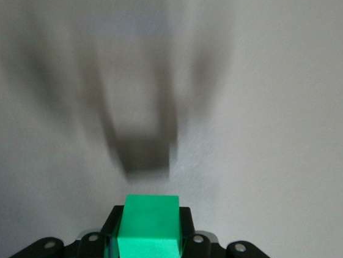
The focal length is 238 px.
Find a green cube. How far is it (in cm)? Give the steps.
Position in the image: (150, 235)
Edge pixels: (117, 235), (180, 235)
Apparent span = 180 − 117 = 63 px
Real span ≈ 3.4 cm
Depth = focal length × real span ÷ apparent span = 238 × 3.4 ÷ 63 = 12.8 cm
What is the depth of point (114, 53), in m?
0.146
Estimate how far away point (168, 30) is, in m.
0.140
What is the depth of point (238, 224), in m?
0.231
